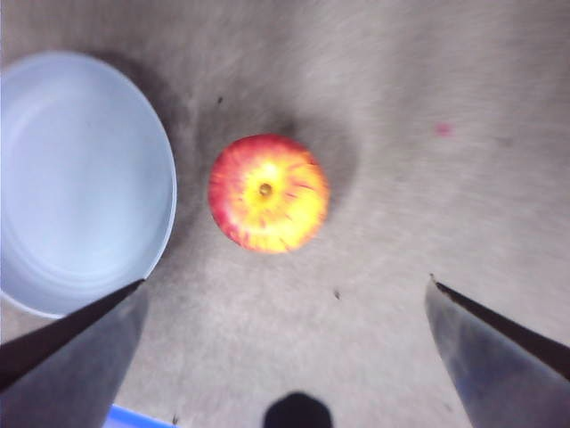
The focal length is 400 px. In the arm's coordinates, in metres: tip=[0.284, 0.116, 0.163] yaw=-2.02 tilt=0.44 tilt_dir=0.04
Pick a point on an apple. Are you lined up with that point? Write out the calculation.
Apple: pixel (268, 189)
Spot straight below the gripper: (338, 253)
Offset right in the image ≈ -0.036 m
Offset up in the image ≈ 0.042 m
Image right, in the arm's axes = (cos(yaw), sin(yaw)) = (cos(-2.02), sin(-2.02)) = (-0.434, -0.901)
Image up, in the arm's axes = (-sin(yaw), cos(yaw)) = (0.901, -0.434)
Move = offset right × image right + offset up × image up = -0.036 × (-0.434, -0.901) + 0.042 × (0.901, -0.434) = (0.053, 0.014) m
Target = tip + move = (0.284, 0.116) + (0.053, 0.014) = (0.337, 0.130) m
Distance to move = √(0.053² + 0.014²) = 0.055 m
Lined up (within 0.02 m)? 0.055 ≥ 0.02, so no
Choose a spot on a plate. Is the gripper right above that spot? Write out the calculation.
Plate: pixel (87, 182)
Spot straight below the gripper: (338, 253)
Offset right in the image ≈ -0.208 m
Offset up in the image ≈ 0.053 m
Image right, in the arm's axes = (cos(yaw), sin(yaw)) = (cos(-2.02), sin(-2.02)) = (-0.434, -0.901)
Image up, in the arm's axes = (-sin(yaw), cos(yaw)) = (0.901, -0.434)
Move = offset right × image right + offset up × image up = -0.208 × (-0.434, -0.901) + 0.053 × (0.901, -0.434) = (0.138, 0.164) m
Target = tip + move = (0.284, 0.116) + (0.138, 0.164) = (0.422, 0.280) m
Distance to move = √(0.138² + 0.164²) = 0.214 m
Lined up (within 0.02 m)? 0.214 ≥ 0.02, so no
